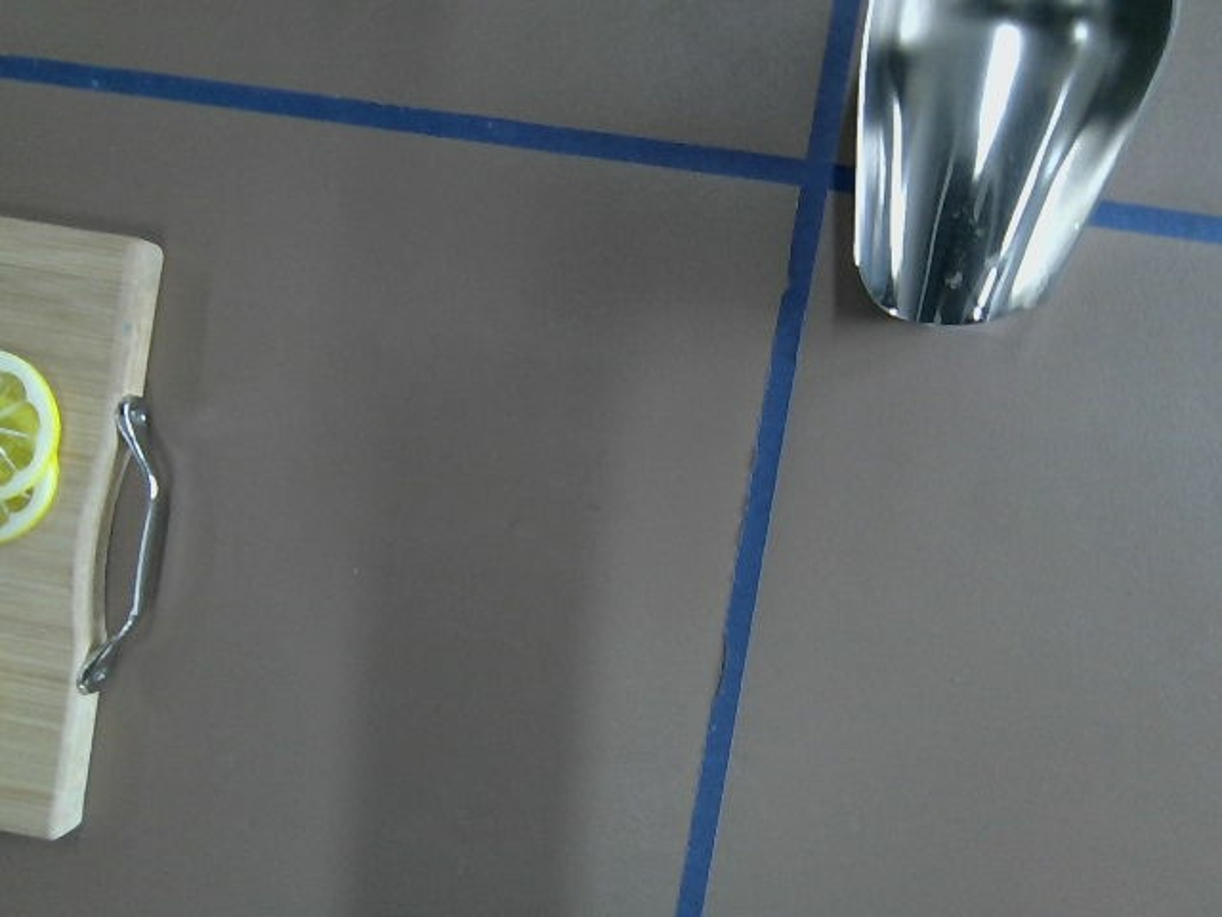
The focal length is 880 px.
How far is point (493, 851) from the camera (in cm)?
35.3
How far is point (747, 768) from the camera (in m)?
0.346
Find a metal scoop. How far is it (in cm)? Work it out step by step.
Pixel: (993, 153)
Edges: (856, 163), (1116, 163)
Apparent size = 1116 - 856 = 260 px
Actual size: about 9.1 cm
Depth = focal length * actual size / apparent size = 880 * 9.1 / 260 = 30.8 cm
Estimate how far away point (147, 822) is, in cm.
36.1
